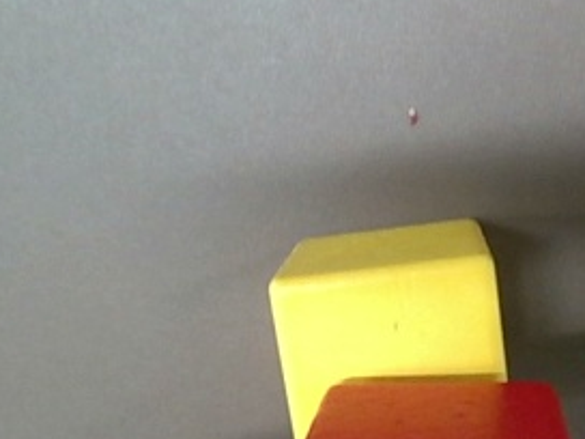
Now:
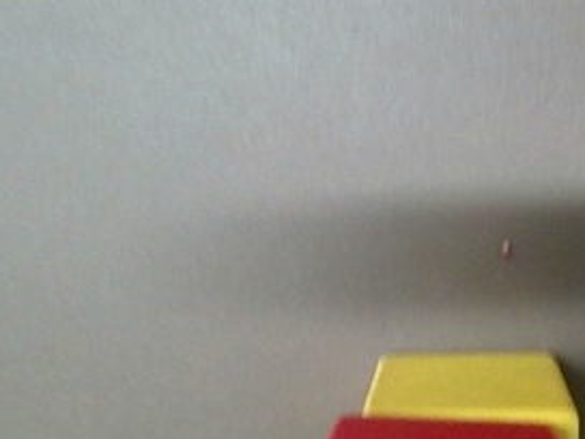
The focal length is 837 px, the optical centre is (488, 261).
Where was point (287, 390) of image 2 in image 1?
[209, 289]
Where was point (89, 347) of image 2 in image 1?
out of view
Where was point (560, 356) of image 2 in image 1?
[484, 220]
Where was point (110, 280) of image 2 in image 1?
[7, 195]
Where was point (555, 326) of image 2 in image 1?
[477, 188]
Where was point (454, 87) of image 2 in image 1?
out of view
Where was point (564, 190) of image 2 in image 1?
[466, 43]
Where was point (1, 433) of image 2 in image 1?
out of view
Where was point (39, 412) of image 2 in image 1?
out of view
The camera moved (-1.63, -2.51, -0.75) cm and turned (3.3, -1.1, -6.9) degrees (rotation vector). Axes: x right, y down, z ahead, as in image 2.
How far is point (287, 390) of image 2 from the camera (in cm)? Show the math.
Match in image 1: (209, 289)
Lens distortion: small
Corrected for the turn = (209, 289) rotated by (-3.3, 1.1, 6.9) degrees = (222, 304)
Disparity in y = 304 - 390 = -86 px
Pixels from centre = 304 - 261 = 43 px
Depth = (focal length * move down - pixels from centre * move ahead) / disparity = (837 * (-2.51) - 43 * (-0.75)) / (-86) = (-2100.87 - (-32.25)) / (-86) = -2068.62 / (-86) = 24.1 cm
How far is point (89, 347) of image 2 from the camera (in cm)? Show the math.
Match in image 1: out of view, so can't triangulate
Depth by eye ~ 23.7 cm
